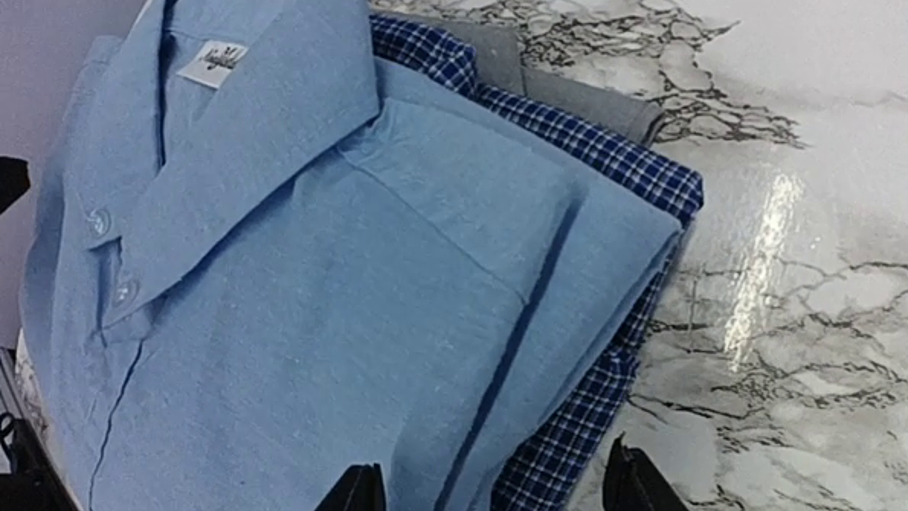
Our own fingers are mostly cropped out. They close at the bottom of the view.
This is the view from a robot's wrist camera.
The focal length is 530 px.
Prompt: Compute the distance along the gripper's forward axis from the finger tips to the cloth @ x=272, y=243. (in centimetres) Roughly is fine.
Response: Around 7 cm to go.

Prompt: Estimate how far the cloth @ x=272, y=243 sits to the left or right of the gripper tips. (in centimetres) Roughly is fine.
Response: That's 6 cm left.

